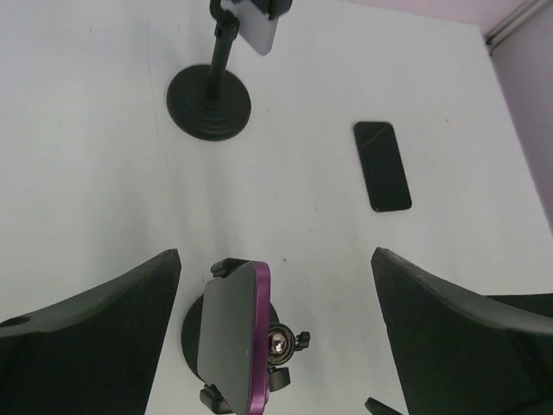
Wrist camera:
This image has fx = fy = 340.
Question: Quick one: pixel (20, 185) nearer the lens than pixel (332, 17)? Write 1 for yes and 0 for no.
Answer: 1

Question: Quick one: pixel (224, 355) nearer the lens than pixel (71, 43)? Write 1 for yes and 0 for no.
Answer: 1

Question: Quick one: pixel (460, 260) nearer the lens than pixel (531, 60)? Write 1 for yes and 0 for no.
Answer: 1

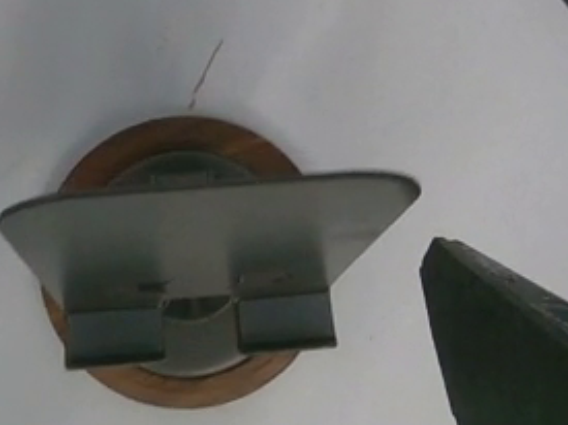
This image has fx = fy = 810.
Question: Quick one: pixel (484, 155) nearer the lens than pixel (319, 273)? Write 1 for yes and 0 for no.
Answer: 0

Question: Quick one: pixel (509, 9) nearer the lens than pixel (312, 263)? Write 1 for yes and 0 for no.
Answer: 0

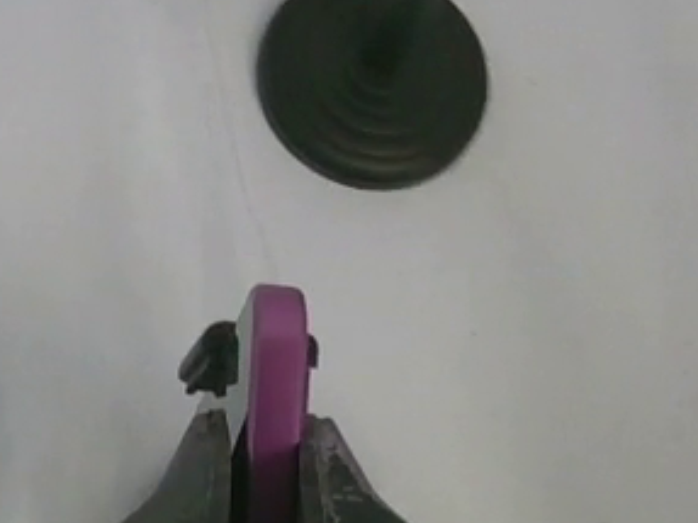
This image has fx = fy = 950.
Question: Quick one: pixel (327, 453) nearer the lens than pixel (229, 152)? Write 1 for yes and 0 for no.
Answer: 1

